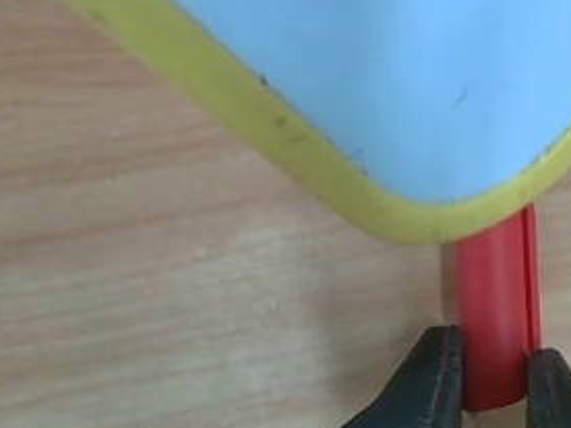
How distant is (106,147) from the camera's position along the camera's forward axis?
0.161 meters

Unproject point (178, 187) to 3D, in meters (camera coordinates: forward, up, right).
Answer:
(0.159, 0.004, -0.017)

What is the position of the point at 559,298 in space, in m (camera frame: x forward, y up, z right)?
(0.148, -0.015, 0.047)

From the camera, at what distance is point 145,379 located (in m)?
0.160

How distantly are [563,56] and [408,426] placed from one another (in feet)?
0.162

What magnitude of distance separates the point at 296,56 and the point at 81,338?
0.289 ft

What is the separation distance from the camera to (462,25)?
98 millimetres

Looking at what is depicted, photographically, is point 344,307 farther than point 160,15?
Yes

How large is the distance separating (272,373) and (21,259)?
0.046 m

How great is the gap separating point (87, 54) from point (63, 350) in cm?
5.0

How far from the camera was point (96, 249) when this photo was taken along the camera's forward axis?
0.162 m

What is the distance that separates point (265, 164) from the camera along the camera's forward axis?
0.157 meters

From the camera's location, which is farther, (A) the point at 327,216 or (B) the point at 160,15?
(A) the point at 327,216

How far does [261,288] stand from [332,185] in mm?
58

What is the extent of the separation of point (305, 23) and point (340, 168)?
0.061 feet

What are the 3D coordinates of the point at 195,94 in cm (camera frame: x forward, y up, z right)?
(8.6, 1.1, -0.8)

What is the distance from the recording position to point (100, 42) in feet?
0.531

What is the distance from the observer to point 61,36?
0.534 ft

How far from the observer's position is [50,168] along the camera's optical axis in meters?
0.163

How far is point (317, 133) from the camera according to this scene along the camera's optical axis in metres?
0.096
